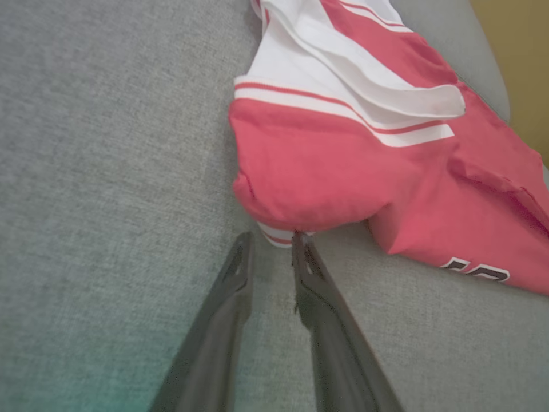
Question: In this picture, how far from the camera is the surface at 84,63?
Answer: around 0.102 m

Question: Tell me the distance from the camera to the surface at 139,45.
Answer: around 0.117 m

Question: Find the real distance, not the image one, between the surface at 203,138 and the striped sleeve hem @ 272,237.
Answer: around 0.050 m

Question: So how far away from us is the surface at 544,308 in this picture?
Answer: around 0.225 m

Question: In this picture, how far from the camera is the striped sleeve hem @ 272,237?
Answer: around 0.108 m

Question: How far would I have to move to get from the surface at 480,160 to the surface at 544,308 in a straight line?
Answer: around 0.138 m

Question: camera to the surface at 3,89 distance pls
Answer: around 0.086 m

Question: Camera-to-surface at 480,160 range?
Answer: around 0.233 m

